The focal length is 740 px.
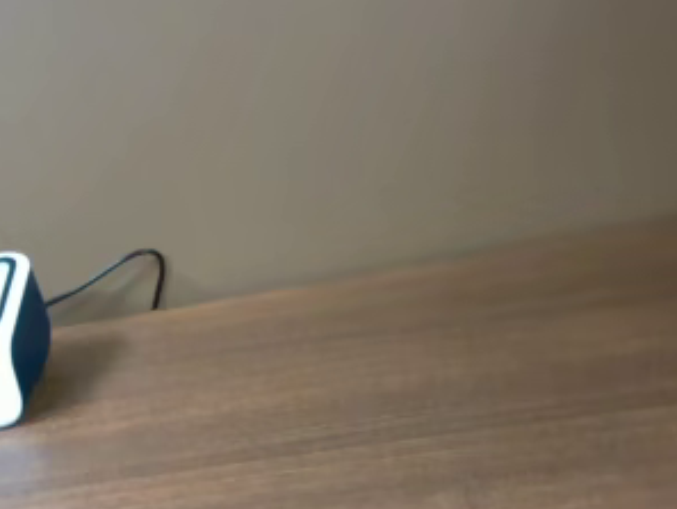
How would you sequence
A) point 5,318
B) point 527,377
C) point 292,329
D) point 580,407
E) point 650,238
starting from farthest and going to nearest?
1. point 650,238
2. point 292,329
3. point 5,318
4. point 527,377
5. point 580,407

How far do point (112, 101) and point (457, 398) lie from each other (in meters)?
0.347

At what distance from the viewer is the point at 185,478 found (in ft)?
1.358

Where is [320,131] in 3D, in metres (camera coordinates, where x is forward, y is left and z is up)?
(0.598, 0.015, 0.097)

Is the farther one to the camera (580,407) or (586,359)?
(586,359)

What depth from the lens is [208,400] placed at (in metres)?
0.489

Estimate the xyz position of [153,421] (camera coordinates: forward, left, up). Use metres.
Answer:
(0.475, 0.121, -0.110)

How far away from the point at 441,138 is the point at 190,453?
12.67 inches

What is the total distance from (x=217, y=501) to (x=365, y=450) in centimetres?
8.7

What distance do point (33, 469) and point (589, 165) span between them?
1.585ft

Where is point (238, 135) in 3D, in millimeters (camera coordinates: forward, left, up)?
(594, 81, 94)

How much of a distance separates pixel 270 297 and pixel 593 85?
309 millimetres

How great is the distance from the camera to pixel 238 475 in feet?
1.342

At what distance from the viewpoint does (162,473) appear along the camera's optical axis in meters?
0.421

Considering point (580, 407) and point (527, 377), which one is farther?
point (527, 377)

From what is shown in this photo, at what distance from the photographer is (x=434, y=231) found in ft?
2.096

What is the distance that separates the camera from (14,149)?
58.4 centimetres

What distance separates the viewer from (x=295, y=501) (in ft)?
1.259

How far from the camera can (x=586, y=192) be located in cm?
63.5

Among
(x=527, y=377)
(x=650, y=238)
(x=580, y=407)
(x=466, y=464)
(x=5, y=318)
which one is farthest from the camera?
(x=650, y=238)

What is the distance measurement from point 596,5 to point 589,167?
0.126 meters

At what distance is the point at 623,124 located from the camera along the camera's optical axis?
2.016 ft

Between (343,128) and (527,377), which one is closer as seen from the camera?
(527,377)
